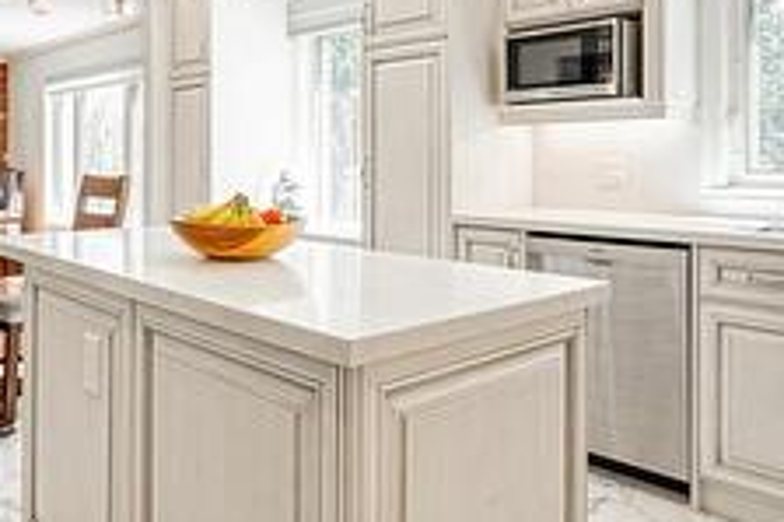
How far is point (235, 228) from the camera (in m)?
1.792
